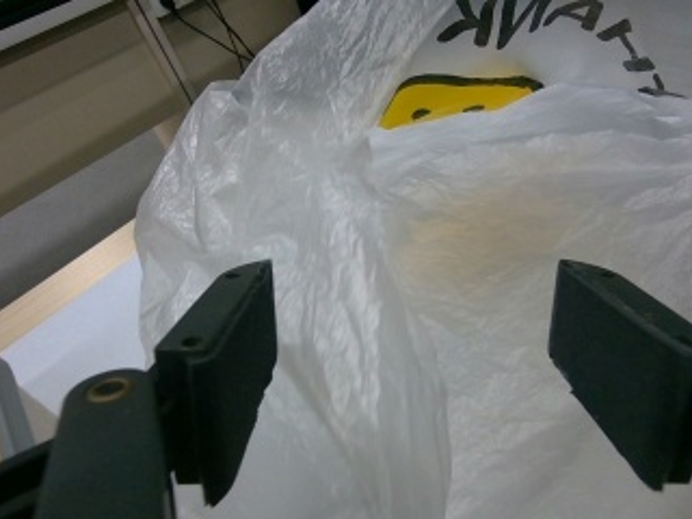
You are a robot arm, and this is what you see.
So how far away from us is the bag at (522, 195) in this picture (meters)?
0.298 meters
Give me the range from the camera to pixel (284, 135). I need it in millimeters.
233 millimeters
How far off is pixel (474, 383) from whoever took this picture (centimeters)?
23.4 centimeters
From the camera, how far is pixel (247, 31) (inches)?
61.6 inches
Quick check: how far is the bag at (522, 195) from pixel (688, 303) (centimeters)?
11.3 centimeters
